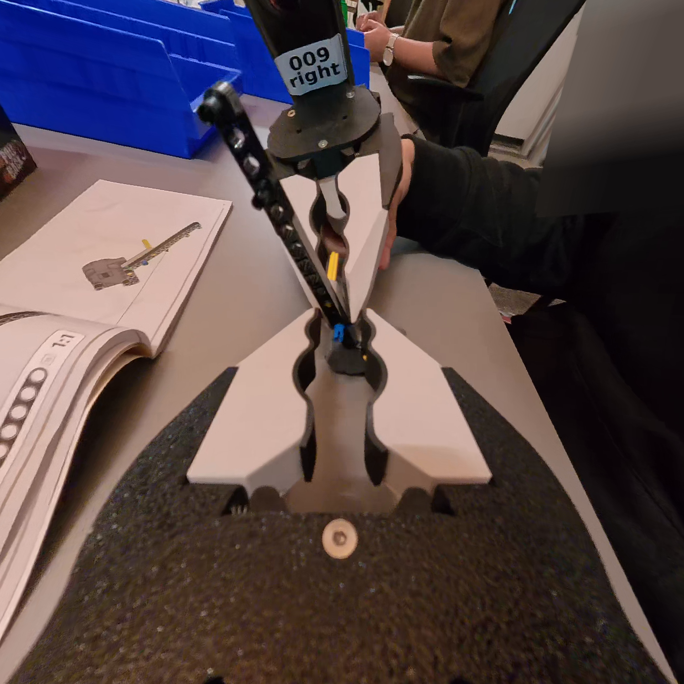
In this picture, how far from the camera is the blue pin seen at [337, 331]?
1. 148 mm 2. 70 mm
1
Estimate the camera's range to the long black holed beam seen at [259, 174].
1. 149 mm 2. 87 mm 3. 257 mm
2
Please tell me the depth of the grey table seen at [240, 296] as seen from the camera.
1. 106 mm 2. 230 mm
2
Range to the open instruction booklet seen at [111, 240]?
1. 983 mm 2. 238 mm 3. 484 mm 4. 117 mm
2
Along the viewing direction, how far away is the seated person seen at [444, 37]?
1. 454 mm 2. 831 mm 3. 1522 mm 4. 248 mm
2
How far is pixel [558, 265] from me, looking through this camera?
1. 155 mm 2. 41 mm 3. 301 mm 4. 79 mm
3
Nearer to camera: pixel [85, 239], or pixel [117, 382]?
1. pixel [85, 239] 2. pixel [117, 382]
2
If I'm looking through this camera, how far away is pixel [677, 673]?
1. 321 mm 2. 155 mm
2
